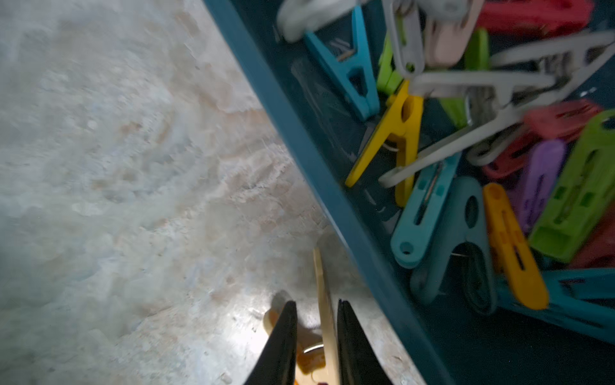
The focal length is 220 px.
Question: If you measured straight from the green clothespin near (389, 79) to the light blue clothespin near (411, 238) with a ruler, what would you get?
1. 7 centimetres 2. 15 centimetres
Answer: 1. 7 centimetres

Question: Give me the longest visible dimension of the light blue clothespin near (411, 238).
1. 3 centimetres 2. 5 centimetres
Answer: 2. 5 centimetres

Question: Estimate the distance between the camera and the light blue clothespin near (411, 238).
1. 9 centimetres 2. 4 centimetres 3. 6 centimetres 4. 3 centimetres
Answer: 1. 9 centimetres

